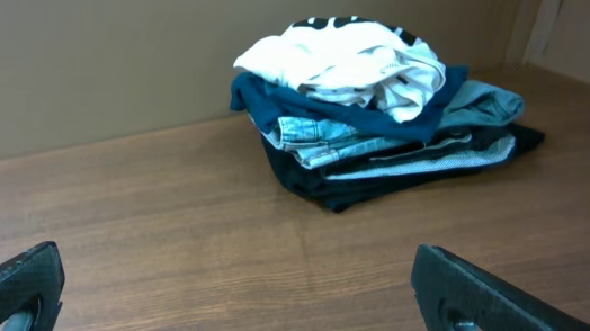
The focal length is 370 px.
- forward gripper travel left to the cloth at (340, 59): 329 millimetres
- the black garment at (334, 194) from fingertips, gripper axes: right by 94 millimetres, then down by 155 millimetres, then forward by 253 millimetres
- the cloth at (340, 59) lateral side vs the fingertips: right
